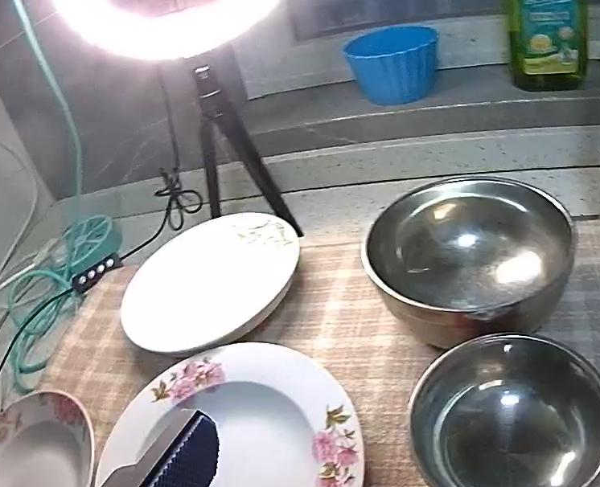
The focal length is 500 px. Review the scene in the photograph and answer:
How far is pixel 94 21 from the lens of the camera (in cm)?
42.2

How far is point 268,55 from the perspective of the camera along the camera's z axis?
664 mm

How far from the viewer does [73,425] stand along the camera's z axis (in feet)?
1.22

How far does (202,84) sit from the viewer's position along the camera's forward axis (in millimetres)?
480

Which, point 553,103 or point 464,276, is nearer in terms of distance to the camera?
point 464,276

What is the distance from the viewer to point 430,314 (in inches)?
11.26

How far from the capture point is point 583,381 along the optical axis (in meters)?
0.23

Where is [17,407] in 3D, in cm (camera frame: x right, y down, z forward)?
(-27.9, 14.4, 40.0)

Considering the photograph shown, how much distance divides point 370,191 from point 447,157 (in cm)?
10.0

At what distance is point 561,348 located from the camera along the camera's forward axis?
244 millimetres

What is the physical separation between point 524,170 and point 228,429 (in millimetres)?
423

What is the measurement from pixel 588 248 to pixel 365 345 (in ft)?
0.67

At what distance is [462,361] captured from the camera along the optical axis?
266 millimetres

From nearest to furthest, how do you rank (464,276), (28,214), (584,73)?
(464,276), (584,73), (28,214)

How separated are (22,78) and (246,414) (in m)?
0.60

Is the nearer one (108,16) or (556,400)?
(556,400)

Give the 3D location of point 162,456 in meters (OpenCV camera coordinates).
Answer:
(-0.030, 0.041, 0.091)

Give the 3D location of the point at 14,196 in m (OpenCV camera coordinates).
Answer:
(-0.463, -0.080, 0.699)

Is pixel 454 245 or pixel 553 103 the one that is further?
pixel 553 103

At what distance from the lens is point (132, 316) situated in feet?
1.46

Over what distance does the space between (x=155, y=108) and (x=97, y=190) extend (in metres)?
0.19

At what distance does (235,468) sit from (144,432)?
79mm

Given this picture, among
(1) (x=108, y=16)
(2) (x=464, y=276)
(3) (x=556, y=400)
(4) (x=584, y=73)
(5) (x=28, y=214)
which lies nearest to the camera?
(3) (x=556, y=400)
